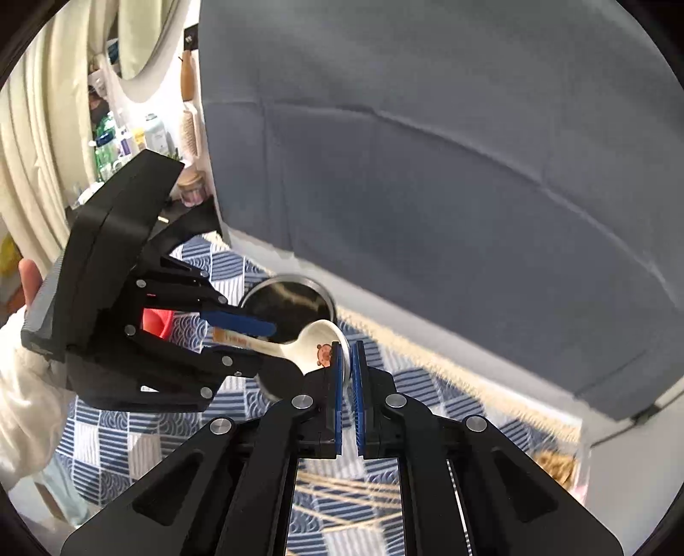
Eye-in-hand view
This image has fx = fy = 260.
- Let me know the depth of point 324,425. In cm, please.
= 7
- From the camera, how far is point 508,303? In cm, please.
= 33
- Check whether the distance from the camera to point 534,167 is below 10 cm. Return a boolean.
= false
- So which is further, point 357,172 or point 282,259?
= point 282,259
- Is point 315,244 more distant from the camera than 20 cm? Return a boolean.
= true
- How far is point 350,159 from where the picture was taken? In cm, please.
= 33
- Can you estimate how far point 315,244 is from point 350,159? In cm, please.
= 19
